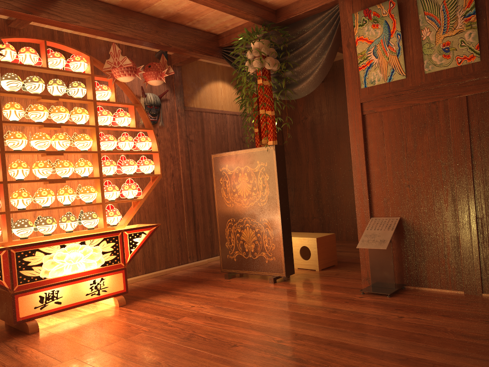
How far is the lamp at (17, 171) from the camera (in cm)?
317.7
